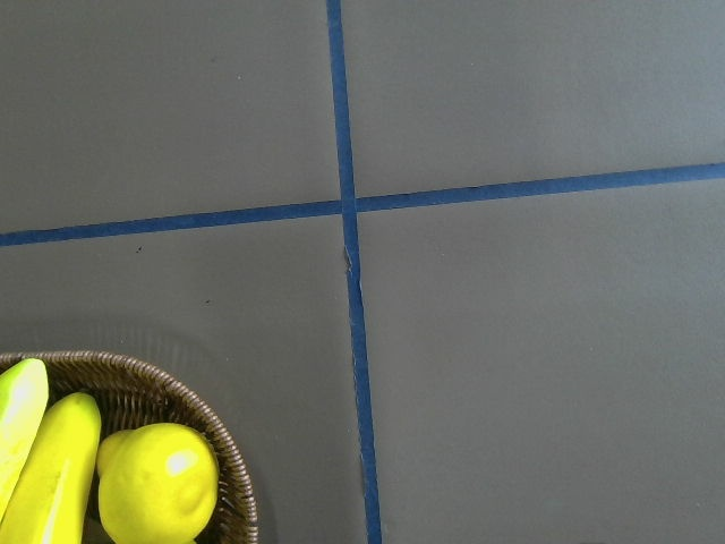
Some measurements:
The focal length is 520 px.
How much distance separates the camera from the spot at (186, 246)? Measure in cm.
39 centimetres

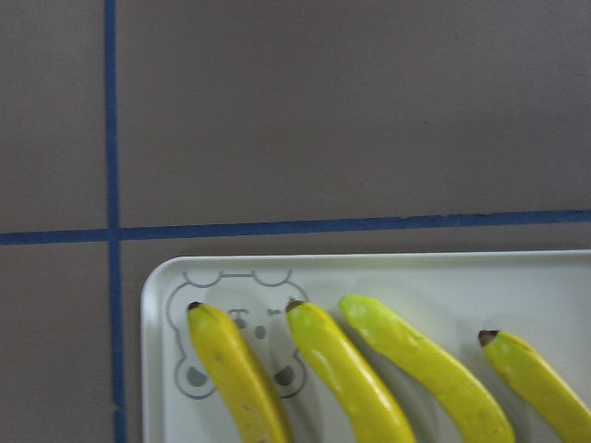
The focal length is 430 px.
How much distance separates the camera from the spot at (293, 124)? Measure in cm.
35 centimetres

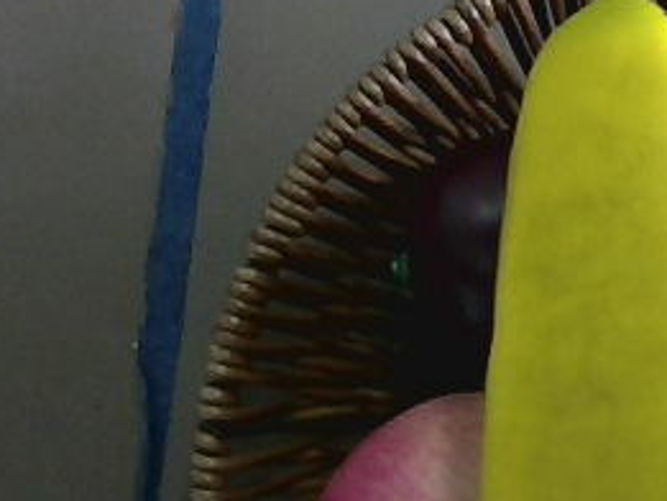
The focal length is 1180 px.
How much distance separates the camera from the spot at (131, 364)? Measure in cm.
29 centimetres

